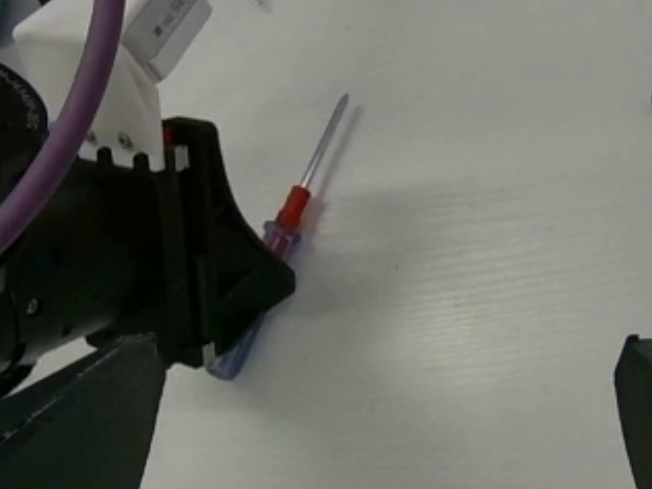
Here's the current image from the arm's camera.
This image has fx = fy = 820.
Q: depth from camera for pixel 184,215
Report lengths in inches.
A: 12.5 in
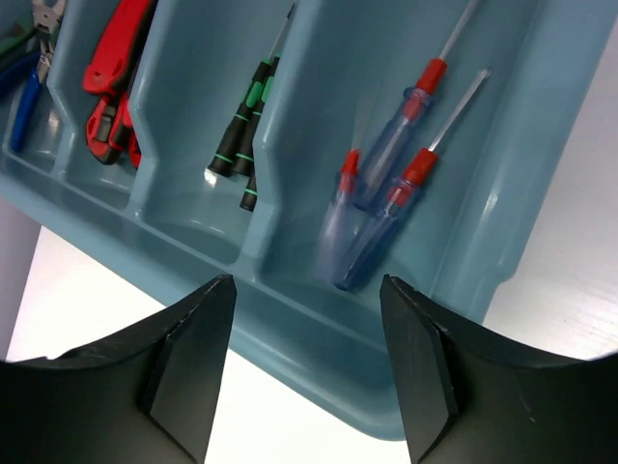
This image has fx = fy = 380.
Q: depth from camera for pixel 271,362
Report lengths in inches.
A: 7.2 in
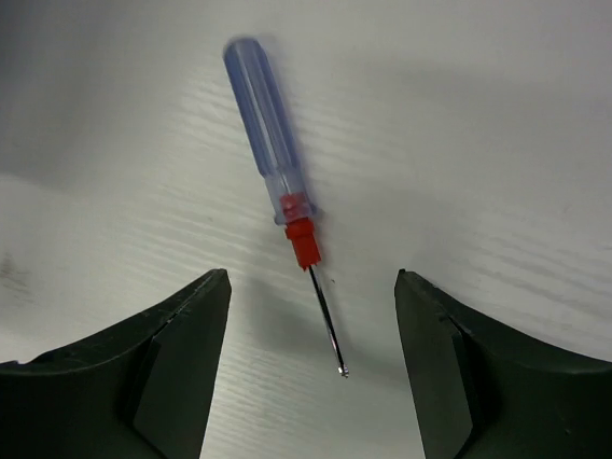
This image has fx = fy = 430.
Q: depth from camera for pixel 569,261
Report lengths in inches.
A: 5.8 in
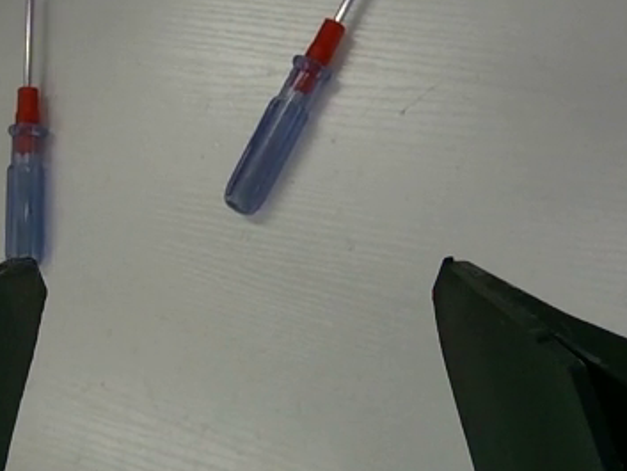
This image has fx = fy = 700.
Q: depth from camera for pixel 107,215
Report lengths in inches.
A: 14.7 in
